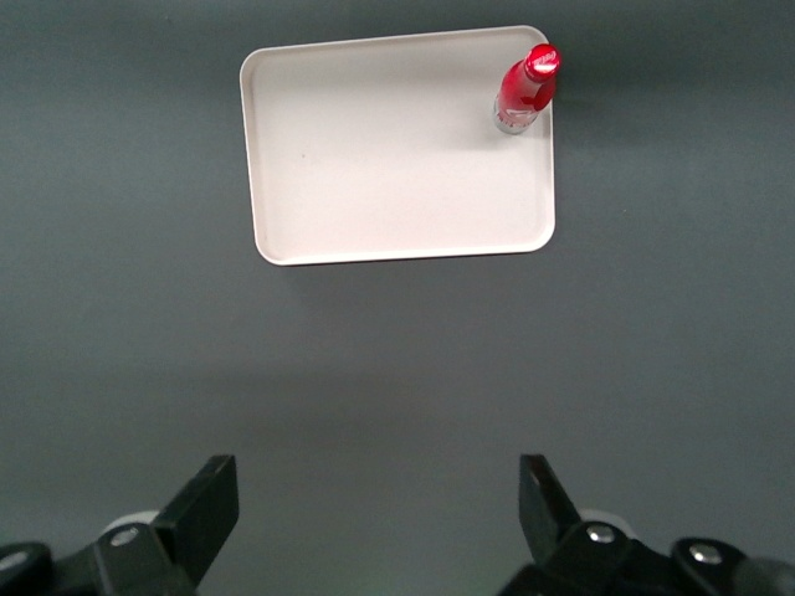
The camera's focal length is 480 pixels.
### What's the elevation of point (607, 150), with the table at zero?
Approx. 0.000 m.

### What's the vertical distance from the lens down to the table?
Approx. 0.614 m.

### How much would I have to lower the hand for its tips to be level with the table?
Approx. 0.471 m.

